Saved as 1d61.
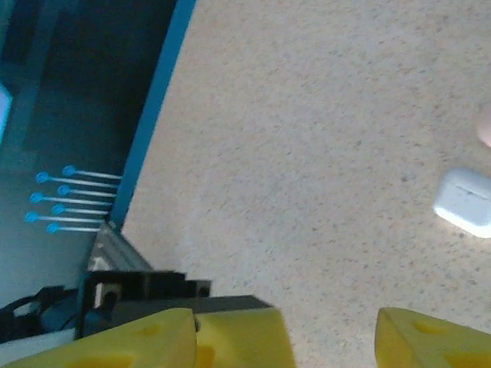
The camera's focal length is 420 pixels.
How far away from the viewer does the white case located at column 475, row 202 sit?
0.310 meters
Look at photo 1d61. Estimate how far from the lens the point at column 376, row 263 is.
0.390 meters
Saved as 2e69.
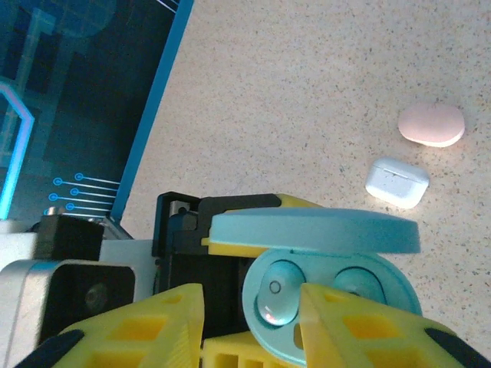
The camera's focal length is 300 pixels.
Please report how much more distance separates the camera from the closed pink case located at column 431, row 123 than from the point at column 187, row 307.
0.222 meters
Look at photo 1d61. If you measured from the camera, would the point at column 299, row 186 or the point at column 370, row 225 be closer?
The point at column 370, row 225
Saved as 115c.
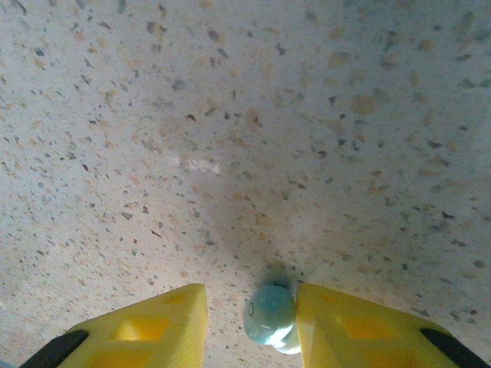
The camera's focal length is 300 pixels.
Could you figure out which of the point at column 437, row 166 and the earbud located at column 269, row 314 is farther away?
The earbud located at column 269, row 314
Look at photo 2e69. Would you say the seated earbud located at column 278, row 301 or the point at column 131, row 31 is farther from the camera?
The point at column 131, row 31
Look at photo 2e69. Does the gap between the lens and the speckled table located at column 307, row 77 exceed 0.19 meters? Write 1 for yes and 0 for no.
1
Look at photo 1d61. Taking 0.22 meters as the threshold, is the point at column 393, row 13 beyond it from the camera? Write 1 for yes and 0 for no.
1
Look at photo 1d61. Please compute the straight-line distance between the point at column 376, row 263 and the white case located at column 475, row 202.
0.114 meters
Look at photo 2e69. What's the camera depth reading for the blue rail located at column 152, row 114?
0.689 meters
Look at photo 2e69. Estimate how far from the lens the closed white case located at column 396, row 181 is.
0.312 meters
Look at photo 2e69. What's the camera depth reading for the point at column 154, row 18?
0.670 meters
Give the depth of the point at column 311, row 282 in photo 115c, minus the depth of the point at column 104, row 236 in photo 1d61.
-0.705 meters
